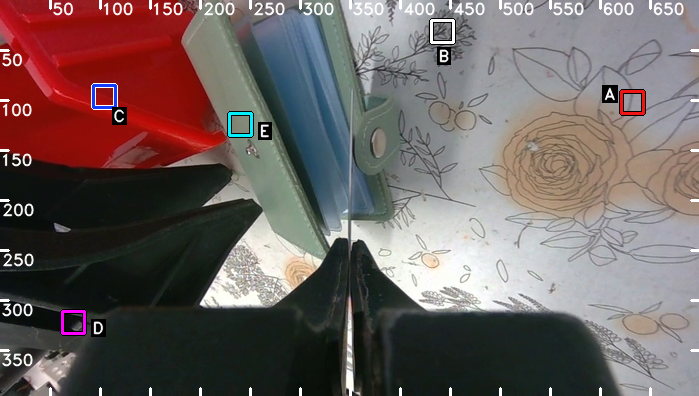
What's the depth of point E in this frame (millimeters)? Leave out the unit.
147
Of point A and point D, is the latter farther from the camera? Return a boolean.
True
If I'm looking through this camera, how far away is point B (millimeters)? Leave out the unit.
128
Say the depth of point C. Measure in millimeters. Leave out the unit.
139
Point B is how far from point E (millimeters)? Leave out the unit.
86
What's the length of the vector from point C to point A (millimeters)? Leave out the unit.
188
